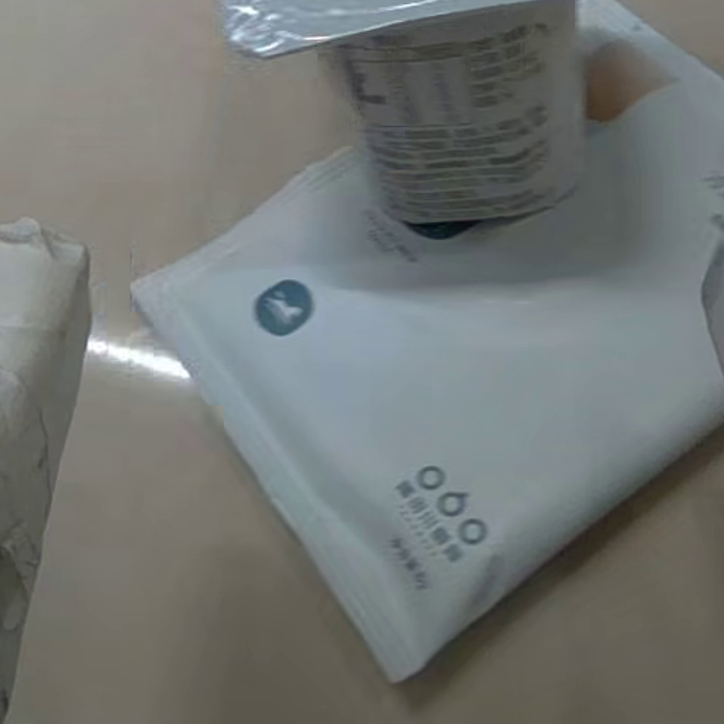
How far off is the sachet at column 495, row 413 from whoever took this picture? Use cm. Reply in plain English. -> The z-distance from the camera to the sachet at column 495, row 413 is 17.5 cm.
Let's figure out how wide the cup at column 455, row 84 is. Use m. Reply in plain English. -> The physical width of the cup at column 455, row 84 comes out to 0.042 m.
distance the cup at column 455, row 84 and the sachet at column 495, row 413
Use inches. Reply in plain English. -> Measured in 3D, the distance from the cup at column 455, row 84 to the sachet at column 495, row 413 is 2.3 in.
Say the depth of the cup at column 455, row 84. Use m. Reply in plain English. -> The estimated depth of the cup at column 455, row 84 from the camera is 0.161 m.
